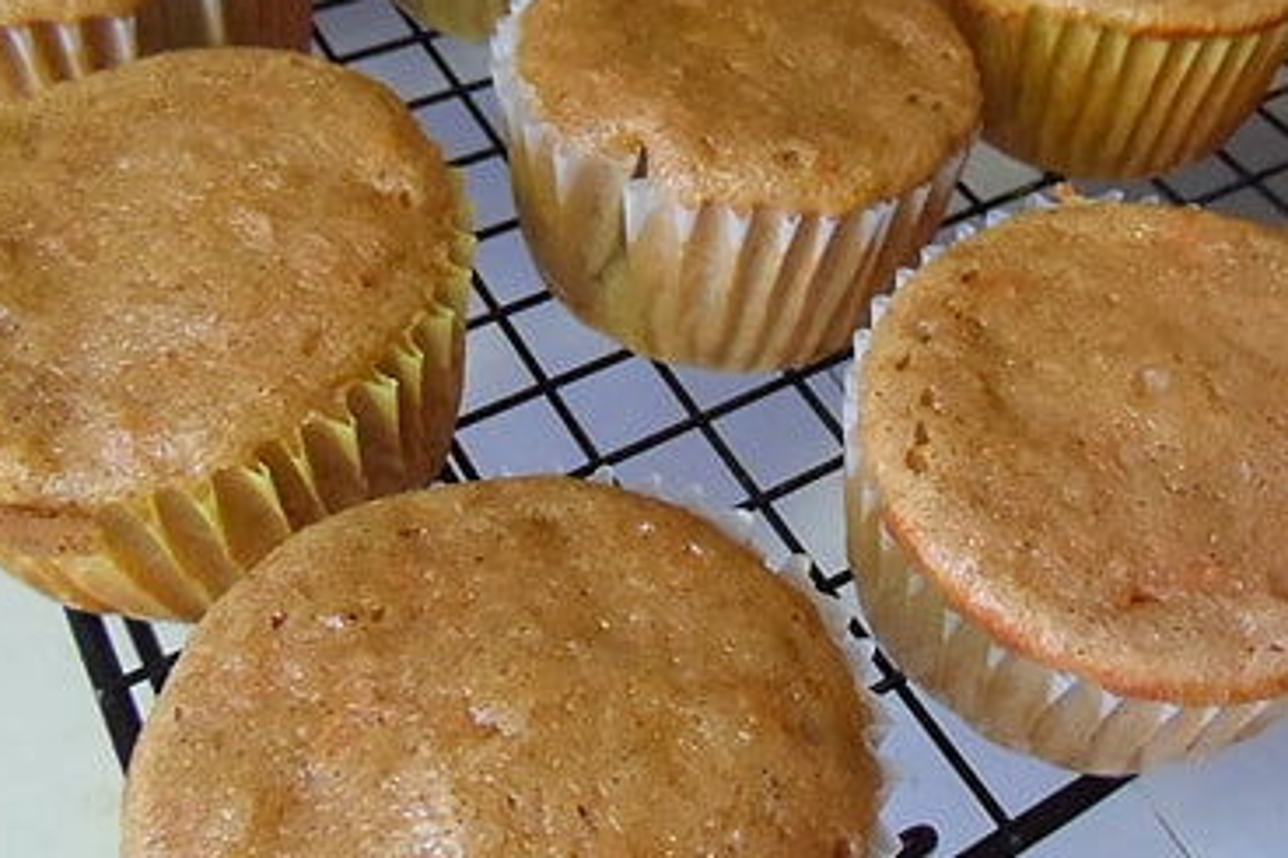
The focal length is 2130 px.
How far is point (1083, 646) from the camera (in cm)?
22.8
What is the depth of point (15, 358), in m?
0.231
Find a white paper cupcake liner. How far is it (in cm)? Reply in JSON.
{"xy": [85, 43], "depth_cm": 27.4}
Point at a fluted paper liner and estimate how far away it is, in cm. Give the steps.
Position in the image: (239, 495)
Opposite edges: (22, 579), (456, 383)
Size in pixels = √((456 − 22)² + (579 − 383)²) = 476 px
True size ≈ 5.3 cm
Depth = focal length × true size ÷ size in pixels = 2130 × 5.3 ÷ 476 = 23.7 cm
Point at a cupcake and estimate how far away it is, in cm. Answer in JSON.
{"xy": [162, 316], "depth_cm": 23.6}
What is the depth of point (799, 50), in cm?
27.9
